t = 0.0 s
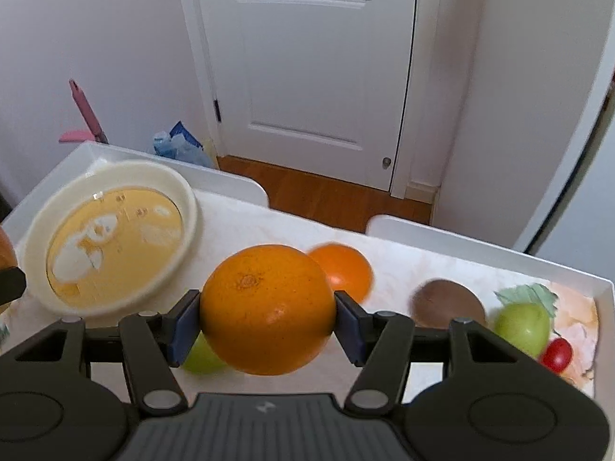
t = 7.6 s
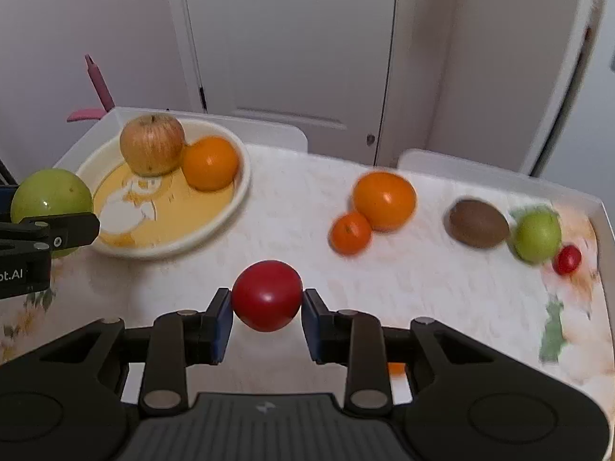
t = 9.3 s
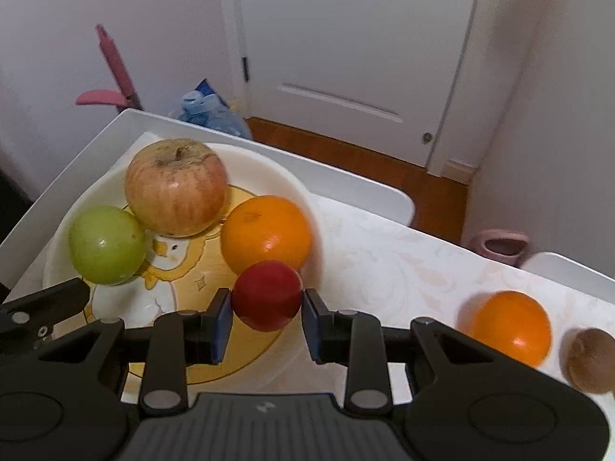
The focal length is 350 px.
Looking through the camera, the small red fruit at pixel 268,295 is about 13.3 centimetres away.
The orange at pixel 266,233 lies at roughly 20.9 centimetres from the camera.
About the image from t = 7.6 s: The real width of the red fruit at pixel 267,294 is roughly 3.0 centimetres.
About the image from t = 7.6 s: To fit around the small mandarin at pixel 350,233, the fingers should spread 3.9 centimetres.
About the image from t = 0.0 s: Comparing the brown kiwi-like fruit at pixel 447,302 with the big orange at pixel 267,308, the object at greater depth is the brown kiwi-like fruit.
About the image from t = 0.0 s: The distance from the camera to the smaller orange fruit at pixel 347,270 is 25.7 centimetres.
